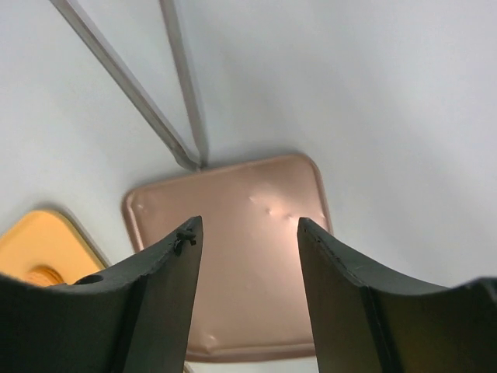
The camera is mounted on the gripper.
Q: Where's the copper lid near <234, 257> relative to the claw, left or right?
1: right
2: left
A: 2: left
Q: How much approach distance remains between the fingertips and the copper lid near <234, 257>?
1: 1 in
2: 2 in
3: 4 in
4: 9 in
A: 2: 2 in
